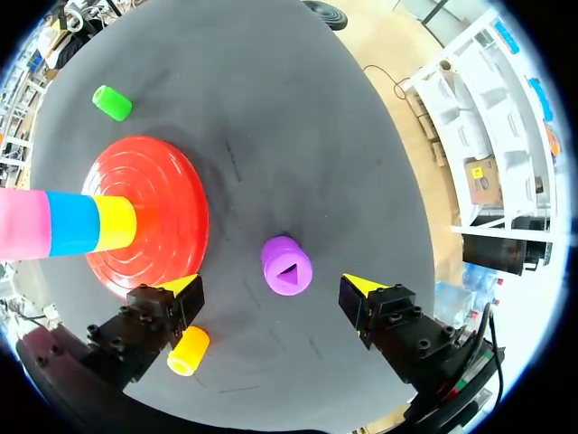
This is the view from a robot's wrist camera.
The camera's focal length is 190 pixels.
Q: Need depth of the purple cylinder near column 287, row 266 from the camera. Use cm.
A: 11.5 cm from the camera.
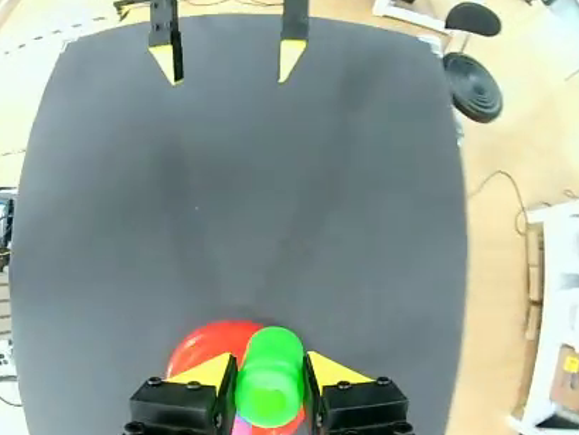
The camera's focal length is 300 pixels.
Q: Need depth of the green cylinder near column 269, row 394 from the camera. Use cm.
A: 7.4 cm from the camera.
